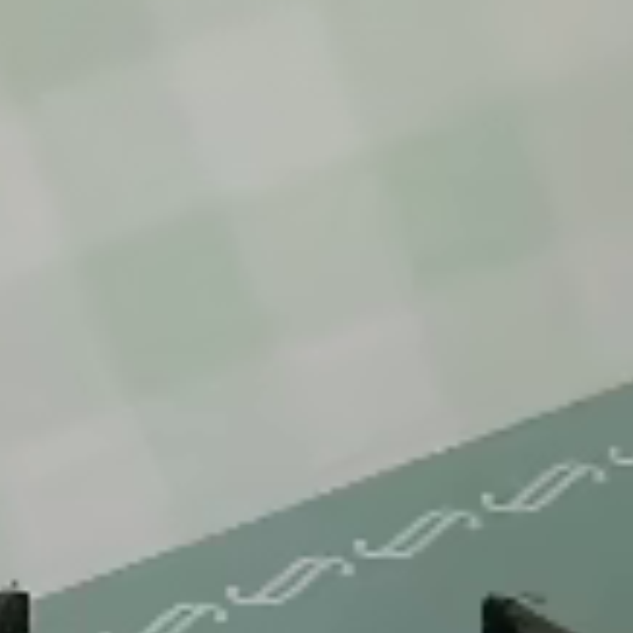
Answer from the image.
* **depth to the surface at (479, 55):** 35 centimeters
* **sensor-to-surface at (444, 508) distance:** 35 centimeters
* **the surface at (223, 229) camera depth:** 34 centimeters
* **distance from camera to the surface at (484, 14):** 34 centimeters
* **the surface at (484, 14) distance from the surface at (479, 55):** 1 centimeter
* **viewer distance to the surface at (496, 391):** 35 centimeters
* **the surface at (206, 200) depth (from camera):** 34 centimeters
